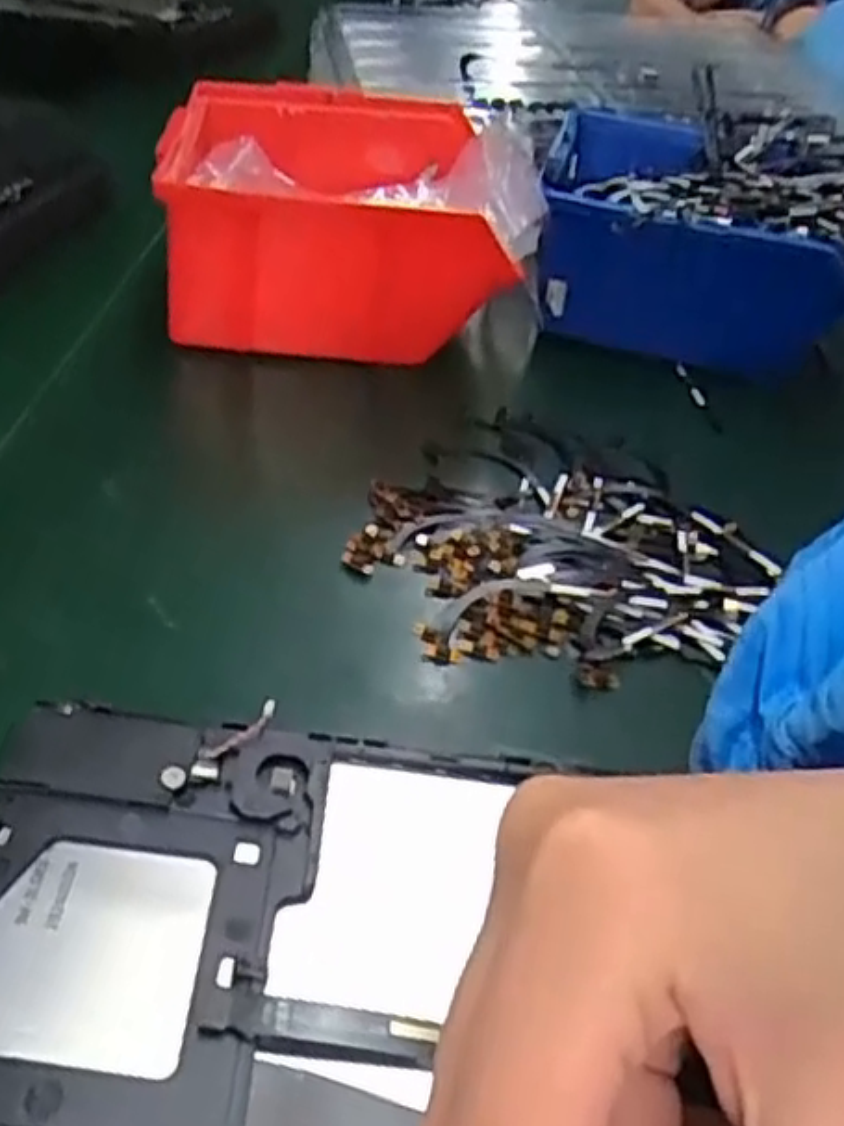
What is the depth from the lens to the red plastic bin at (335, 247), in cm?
44.2
